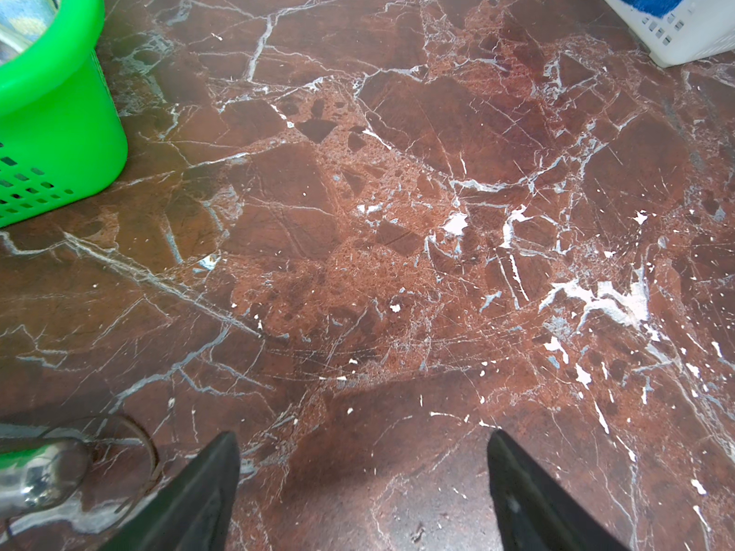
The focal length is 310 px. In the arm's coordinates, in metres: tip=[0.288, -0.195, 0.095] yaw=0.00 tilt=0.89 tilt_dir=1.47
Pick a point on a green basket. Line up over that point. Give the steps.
Green basket: pixel (24, 142)
Going straight down, the gripper lands at: (342, 438)
Gap right in the picture ≈ -0.156 m
Gap up in the picture ≈ 0.121 m
Picture right, in the arm's axes = (cos(yaw), sin(yaw)) = (cos(0.00), sin(0.00)) = (1.000, 0.000)
Picture up, in the arm's axes = (-sin(yaw), cos(yaw)) = (0.000, 1.000)
Move = gap right × picture right + gap up × picture up = -0.156 × (1.000, 0.000) + 0.121 × (0.000, 1.000) = (-0.156, 0.121) m
Goal = tip + move = (0.288, -0.195) + (-0.156, 0.121) = (0.132, -0.074) m
Length of the move = √((-0.156)² + 0.121²) = 0.197 m
Lined up already (within 0.02 m)? 0.197 ≥ 0.02, so no
